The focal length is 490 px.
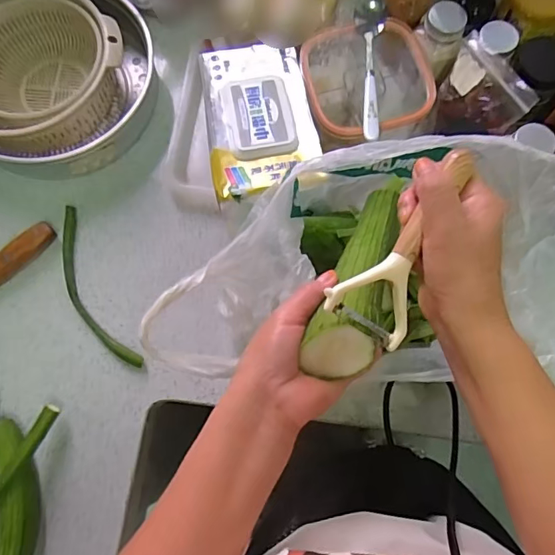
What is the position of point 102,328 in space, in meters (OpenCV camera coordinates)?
(-0.199, 0.058, 0.560)

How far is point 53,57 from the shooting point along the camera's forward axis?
640mm

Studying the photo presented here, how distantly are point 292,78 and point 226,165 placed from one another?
139 mm

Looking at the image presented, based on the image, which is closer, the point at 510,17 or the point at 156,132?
the point at 510,17

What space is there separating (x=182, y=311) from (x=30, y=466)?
0.22 m

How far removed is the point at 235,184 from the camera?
49.3cm

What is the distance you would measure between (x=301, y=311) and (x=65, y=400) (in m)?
0.34

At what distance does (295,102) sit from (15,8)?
0.36 metres

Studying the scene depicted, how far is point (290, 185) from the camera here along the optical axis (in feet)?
1.39

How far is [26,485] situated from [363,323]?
0.40 m

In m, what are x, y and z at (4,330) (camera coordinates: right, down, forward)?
(-0.311, 0.060, 0.561)

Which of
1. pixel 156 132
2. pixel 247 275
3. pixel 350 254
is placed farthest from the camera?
pixel 156 132

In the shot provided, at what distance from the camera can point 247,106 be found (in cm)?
53.4

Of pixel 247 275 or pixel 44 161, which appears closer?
pixel 247 275

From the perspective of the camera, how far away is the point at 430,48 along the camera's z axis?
55.6 centimetres

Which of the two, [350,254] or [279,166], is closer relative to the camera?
[350,254]

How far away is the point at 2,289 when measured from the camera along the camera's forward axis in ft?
1.87

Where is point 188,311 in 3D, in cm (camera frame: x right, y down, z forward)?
(-10.0, 3.8, 55.6)

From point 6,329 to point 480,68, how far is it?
0.59 meters

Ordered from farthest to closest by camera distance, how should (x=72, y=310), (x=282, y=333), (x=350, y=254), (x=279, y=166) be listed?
(x=72, y=310), (x=279, y=166), (x=350, y=254), (x=282, y=333)

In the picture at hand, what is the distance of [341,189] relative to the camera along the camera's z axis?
500mm

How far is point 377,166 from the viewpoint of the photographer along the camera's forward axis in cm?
47.6

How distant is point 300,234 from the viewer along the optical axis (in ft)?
1.44
